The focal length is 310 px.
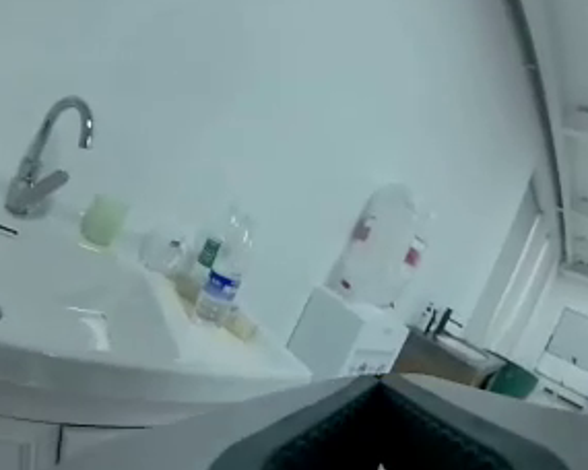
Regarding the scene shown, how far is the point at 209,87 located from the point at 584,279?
5978 mm

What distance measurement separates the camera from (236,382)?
45.1 centimetres

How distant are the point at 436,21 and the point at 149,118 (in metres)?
1.200

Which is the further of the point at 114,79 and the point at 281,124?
the point at 281,124

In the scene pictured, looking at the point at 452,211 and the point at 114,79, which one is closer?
the point at 114,79

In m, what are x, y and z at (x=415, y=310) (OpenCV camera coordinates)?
(0.706, 0.458, 1.721)

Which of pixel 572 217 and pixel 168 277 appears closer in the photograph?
pixel 168 277

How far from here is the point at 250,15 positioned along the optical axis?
2.450 feet

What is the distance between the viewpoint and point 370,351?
1.035 meters

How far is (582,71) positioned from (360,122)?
2068 mm

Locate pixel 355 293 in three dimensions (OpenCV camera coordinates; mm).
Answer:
(219, 216, 1107)

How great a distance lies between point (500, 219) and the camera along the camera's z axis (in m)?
2.124

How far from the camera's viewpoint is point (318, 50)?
88.5 centimetres

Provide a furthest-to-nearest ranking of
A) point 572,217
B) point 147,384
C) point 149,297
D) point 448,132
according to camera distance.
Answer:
point 572,217 → point 448,132 → point 149,297 → point 147,384

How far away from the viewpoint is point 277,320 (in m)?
1.149

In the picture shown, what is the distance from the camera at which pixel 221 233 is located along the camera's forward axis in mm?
921

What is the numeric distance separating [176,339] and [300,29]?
85.8 cm

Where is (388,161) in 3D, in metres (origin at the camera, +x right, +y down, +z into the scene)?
(0.380, -0.304, 1.211)

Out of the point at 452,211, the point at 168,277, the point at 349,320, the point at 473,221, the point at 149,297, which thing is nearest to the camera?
the point at 149,297

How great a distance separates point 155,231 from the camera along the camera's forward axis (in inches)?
31.83

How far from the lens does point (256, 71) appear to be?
0.815 metres

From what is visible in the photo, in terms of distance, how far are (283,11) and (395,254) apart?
0.863 m

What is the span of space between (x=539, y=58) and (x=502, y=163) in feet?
2.655
